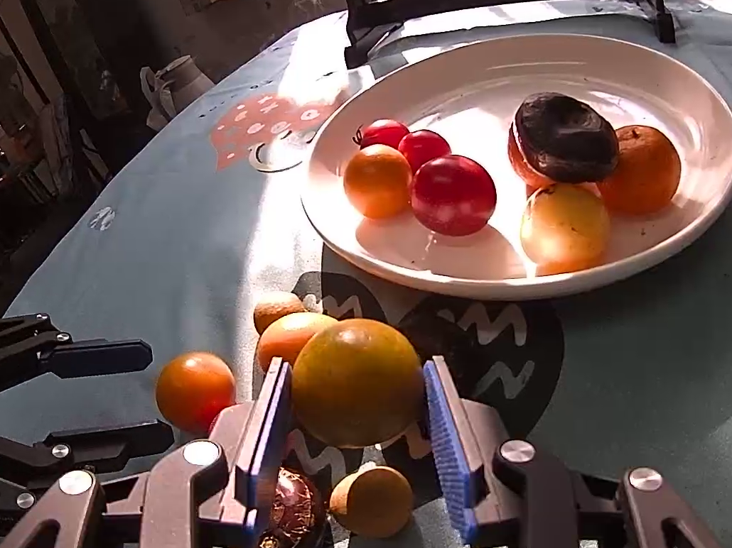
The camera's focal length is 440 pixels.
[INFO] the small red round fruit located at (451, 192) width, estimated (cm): 3.9
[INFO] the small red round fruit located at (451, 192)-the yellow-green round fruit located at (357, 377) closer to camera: yellow-green round fruit
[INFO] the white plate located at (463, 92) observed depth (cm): 31.0
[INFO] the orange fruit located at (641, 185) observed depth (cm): 16.0
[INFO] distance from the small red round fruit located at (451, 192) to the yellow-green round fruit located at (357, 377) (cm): 11.0
